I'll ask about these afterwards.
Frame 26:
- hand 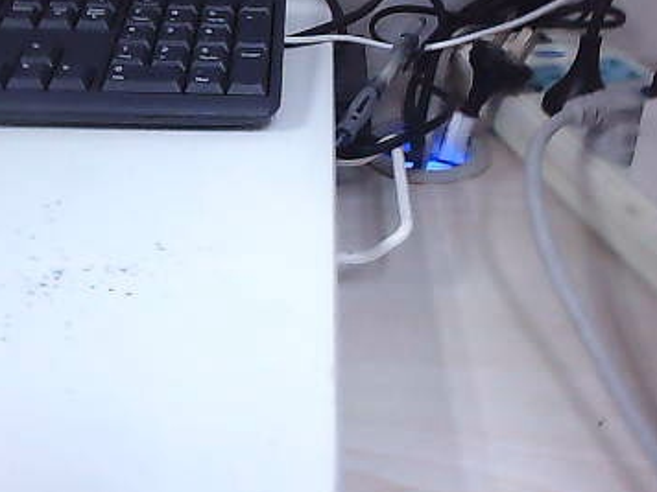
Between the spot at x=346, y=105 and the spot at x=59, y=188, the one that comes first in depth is the spot at x=59, y=188.
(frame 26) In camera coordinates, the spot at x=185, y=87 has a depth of 37.7 cm.
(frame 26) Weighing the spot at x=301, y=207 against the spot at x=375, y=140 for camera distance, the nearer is the spot at x=301, y=207.
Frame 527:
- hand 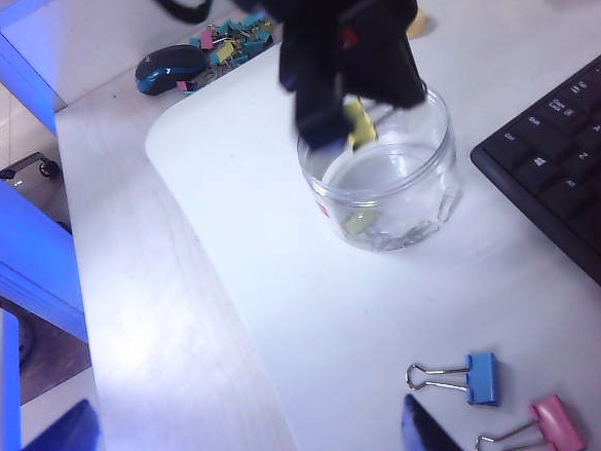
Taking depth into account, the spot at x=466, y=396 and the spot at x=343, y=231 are 12.7 cm apart.
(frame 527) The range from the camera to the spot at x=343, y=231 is 32.5 cm.
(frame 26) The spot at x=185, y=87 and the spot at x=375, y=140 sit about 11.2 cm from each other.
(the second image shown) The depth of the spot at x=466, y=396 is 25.3 cm.
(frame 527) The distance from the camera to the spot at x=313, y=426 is 27.3 cm.
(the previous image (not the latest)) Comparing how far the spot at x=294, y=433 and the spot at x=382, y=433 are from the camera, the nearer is the spot at x=294, y=433.
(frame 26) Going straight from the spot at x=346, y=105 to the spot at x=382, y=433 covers 20.8 cm.
